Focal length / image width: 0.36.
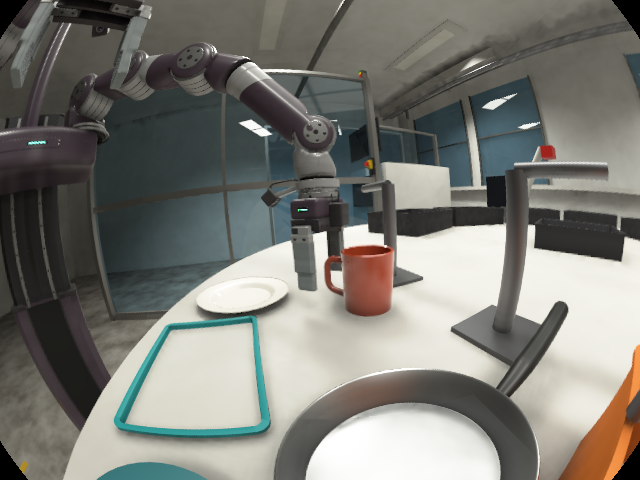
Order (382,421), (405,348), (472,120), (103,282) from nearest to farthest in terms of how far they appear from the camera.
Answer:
(382,421), (405,348), (103,282), (472,120)

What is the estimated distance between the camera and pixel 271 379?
193 millimetres

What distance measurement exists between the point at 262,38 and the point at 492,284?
3.720 metres

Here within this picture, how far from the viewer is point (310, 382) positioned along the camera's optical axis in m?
0.188

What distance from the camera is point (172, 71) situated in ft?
0.858

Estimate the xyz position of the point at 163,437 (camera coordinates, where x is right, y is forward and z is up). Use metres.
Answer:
(-0.126, 0.101, -0.158)

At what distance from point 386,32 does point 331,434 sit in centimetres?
392.2

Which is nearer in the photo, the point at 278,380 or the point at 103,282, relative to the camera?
the point at 278,380

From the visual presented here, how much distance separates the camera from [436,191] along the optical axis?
3400mm

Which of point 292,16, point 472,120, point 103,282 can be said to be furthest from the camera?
point 472,120

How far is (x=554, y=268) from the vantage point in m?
0.343

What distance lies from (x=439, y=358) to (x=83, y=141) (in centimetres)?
69.4

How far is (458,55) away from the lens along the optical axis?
2462 millimetres

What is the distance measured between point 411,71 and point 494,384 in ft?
16.074

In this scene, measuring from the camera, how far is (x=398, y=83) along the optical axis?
3.851 meters

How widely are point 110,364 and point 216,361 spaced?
2004 mm

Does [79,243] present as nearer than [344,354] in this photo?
No

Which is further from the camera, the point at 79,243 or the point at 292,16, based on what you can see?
the point at 79,243

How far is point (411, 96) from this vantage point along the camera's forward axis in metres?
3.882

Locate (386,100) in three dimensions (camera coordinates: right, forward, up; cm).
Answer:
(165.7, 477.8, 347.7)

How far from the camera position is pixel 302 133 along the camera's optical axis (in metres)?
0.311

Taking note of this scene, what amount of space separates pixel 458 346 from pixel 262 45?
3898 millimetres

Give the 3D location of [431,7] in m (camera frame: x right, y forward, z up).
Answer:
(1.408, 1.529, 2.937)
